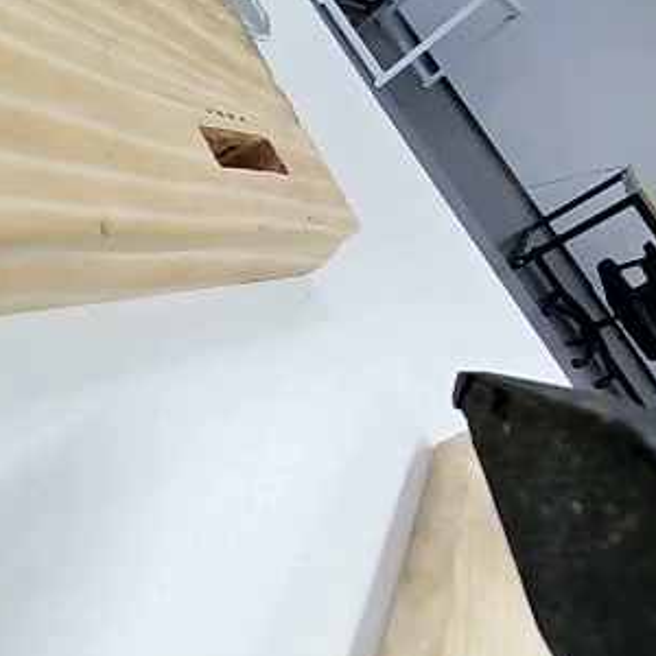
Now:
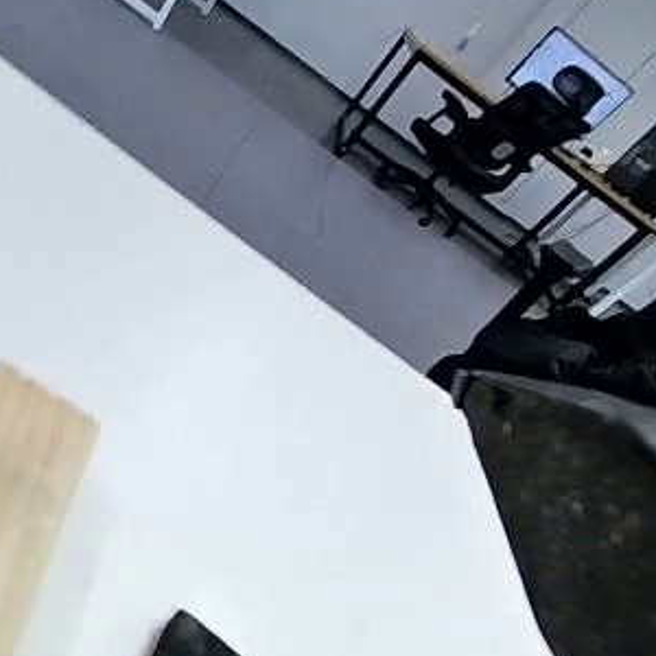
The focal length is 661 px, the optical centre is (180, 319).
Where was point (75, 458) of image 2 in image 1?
hidden
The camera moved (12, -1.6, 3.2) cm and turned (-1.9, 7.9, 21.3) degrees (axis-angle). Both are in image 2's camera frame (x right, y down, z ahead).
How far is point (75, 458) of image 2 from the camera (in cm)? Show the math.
Match in image 1: hidden, so can't triangulate
Depth ≈ 17.9 cm
